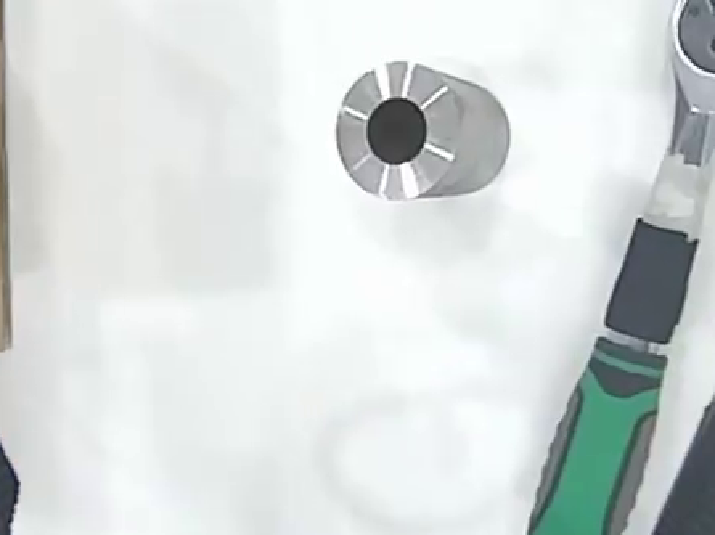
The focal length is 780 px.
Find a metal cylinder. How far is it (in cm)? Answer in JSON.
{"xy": [416, 132], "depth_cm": 21.9}
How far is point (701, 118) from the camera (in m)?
0.21
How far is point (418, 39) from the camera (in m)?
0.26
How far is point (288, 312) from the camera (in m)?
0.30
